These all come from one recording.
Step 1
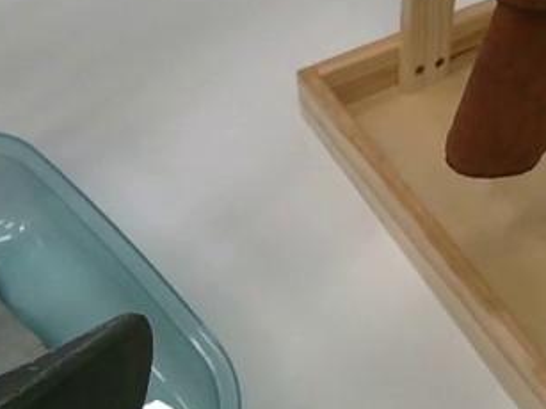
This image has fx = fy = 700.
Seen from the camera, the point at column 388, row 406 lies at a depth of 0.473 m.
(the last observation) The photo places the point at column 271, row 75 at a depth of 0.695 m.
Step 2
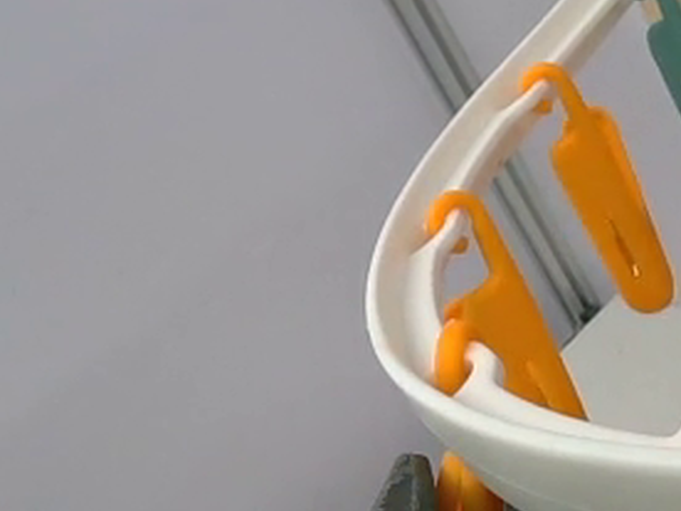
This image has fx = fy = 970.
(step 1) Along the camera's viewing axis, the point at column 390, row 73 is 0.641 m out.
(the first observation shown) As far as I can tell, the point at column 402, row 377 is 0.485 m from the camera.
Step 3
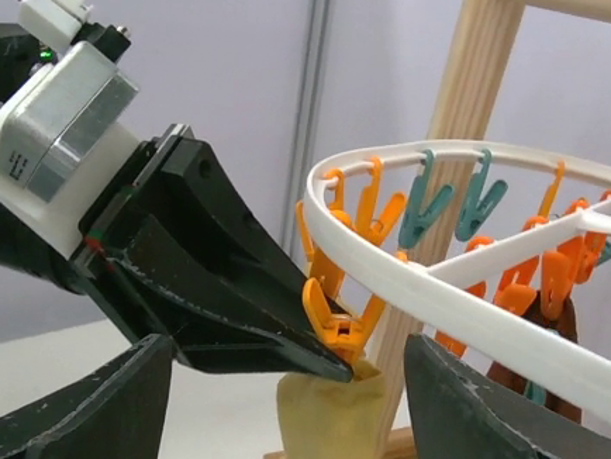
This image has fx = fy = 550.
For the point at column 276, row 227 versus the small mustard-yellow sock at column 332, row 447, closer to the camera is the small mustard-yellow sock at column 332, row 447.
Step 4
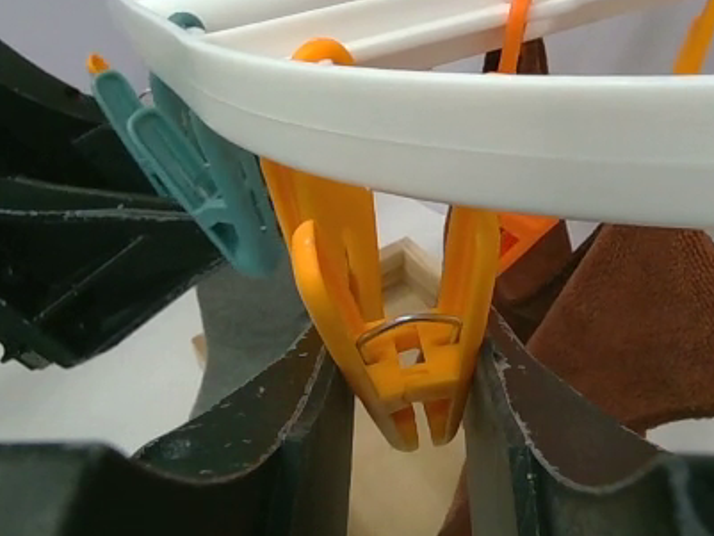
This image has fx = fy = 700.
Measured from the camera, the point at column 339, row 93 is 0.095 m away.
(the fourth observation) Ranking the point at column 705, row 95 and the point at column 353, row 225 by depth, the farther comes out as the point at column 353, row 225.
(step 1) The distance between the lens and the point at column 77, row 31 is 0.772 m.
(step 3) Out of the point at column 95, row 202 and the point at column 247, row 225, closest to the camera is the point at column 95, row 202.
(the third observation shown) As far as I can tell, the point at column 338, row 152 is 0.951 m from the camera.
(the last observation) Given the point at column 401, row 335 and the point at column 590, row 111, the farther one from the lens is the point at column 401, row 335.
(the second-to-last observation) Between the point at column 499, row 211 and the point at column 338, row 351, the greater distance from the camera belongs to the point at column 499, row 211.
